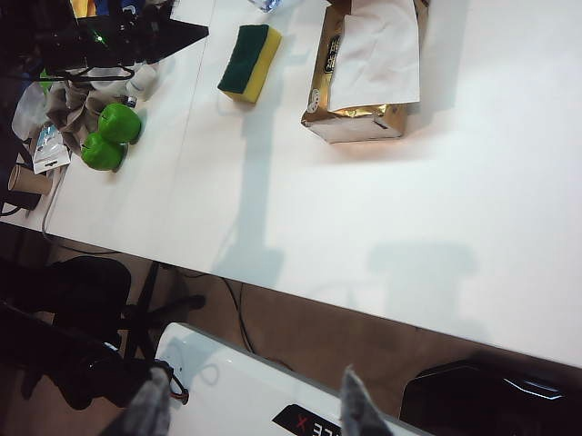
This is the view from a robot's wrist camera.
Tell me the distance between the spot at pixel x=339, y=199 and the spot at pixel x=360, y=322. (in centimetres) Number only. 92.6
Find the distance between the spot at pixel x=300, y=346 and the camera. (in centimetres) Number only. 143.7
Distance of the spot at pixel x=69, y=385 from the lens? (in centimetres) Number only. 47.8
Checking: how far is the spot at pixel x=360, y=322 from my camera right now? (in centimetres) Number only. 129.3
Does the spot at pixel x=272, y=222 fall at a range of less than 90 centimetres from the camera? Yes
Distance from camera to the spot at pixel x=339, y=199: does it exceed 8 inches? Yes
